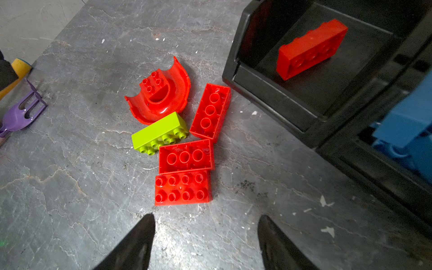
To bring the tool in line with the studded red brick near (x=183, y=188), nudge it left.
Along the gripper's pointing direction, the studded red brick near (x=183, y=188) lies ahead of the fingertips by six centimetres.
